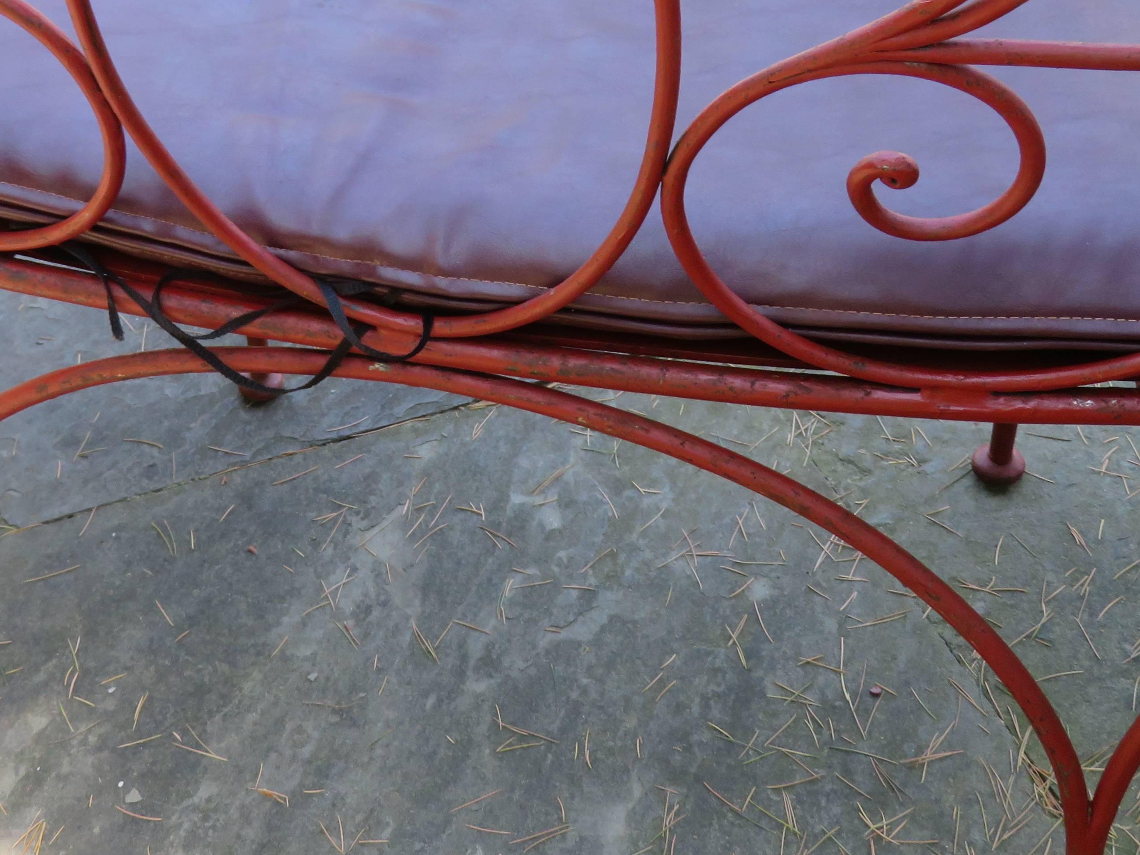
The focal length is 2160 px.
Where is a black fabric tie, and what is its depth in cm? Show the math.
Location: (241, 322)
Edge pixels: (57, 253), (420, 354)
Span in pixels = √((420 − 57)² + (354 − 253)²) = 377 px
Physical span ≈ 23.3 cm
Distance from the camera = focal length × physical span ÷ span in pixels = 2160 × 23.3 ÷ 377 = 133.5 cm
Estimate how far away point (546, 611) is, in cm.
169.7
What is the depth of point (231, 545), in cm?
175.0
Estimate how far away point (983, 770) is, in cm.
158.2
